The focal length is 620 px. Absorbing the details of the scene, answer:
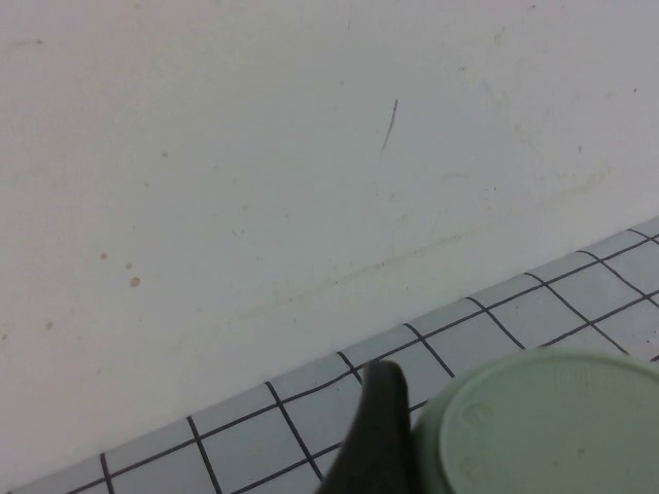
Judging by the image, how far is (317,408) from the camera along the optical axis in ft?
1.31

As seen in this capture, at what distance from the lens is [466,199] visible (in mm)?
391

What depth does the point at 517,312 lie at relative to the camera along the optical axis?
0.45m

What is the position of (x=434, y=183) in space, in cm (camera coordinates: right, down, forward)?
(6.1, -4.2, 37.2)

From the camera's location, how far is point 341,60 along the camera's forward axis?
30.0 centimetres

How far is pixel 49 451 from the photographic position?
359mm

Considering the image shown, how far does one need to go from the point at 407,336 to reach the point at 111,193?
227 mm

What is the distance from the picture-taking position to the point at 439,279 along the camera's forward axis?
428 mm

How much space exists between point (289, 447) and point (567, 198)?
250mm

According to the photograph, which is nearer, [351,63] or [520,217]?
[351,63]

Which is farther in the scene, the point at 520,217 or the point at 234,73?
the point at 520,217

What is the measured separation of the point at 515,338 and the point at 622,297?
3.61 inches

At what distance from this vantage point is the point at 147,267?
1.055 feet

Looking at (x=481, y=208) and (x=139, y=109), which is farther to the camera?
(x=481, y=208)

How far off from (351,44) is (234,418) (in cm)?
23.6

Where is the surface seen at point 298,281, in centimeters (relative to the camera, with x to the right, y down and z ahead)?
(-2.0, 1.6, 37.1)

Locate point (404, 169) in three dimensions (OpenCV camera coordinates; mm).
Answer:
(41, -48, 355)

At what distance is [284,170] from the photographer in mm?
323

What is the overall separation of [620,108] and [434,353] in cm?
19.8

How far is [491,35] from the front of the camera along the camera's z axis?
0.33 metres

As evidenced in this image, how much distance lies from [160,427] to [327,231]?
0.530 feet
